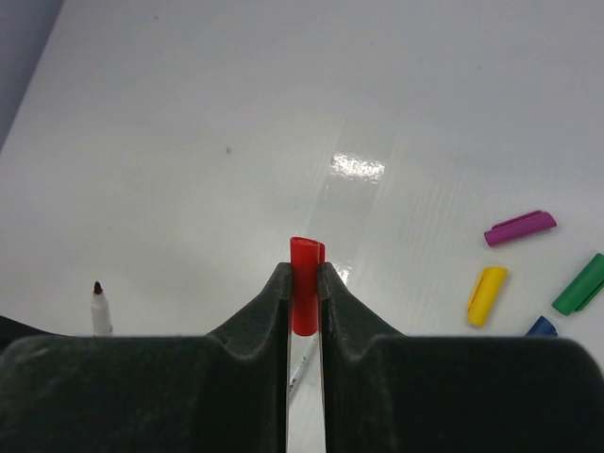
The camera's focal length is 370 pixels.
Pixel (514, 322) lies at roughly 238 millimetres from the camera.
Along the camera's viewing axis, pixel (75, 126) is 487 millimetres out.
Relative to the camera, pixel (233, 65) sits at a depth of 391 millimetres.
The distance between the lens and pixel (438, 138) is 284 millimetres.
A straight line from pixel (514, 322) to pixel (75, 126) would be 545 millimetres long.
Relative to the camera, pixel (552, 240) sits at a depth of 239 millimetres.
The estimated distance from pixel (233, 65) to pixel (159, 154) is 126 millimetres.
